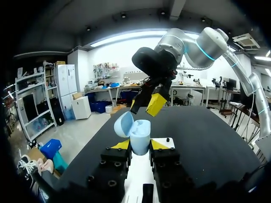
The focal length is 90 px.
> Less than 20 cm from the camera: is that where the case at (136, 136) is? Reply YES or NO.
YES
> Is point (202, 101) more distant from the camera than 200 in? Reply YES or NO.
NO
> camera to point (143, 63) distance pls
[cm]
20.2 cm.
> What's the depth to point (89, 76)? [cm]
315.8 cm, roughly.
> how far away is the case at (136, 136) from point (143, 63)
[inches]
Close to 6.9 in.
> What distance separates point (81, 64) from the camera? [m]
Around 2.657 m.
